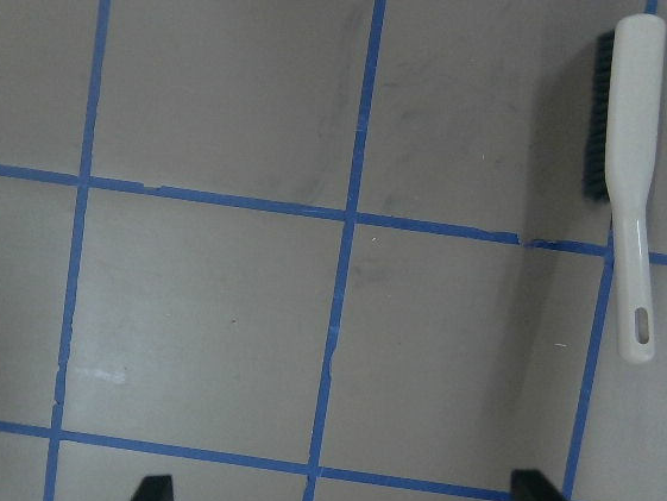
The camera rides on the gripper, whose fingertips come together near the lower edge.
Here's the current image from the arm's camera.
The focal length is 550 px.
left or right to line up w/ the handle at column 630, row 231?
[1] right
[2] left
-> [1] right
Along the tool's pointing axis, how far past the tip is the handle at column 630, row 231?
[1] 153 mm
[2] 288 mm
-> [2] 288 mm
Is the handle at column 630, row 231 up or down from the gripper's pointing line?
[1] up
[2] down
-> [1] up
